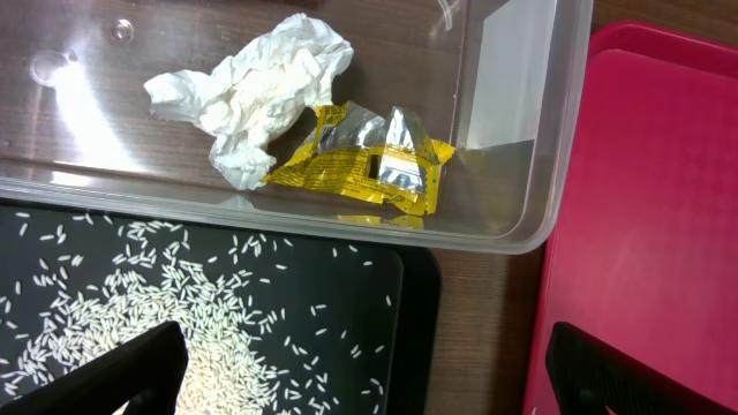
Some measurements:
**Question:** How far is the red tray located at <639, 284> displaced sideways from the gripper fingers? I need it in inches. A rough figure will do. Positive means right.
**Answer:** +8

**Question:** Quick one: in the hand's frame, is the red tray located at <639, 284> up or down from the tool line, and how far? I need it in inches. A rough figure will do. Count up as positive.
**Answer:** -4

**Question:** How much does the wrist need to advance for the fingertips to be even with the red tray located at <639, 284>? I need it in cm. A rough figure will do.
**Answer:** 15

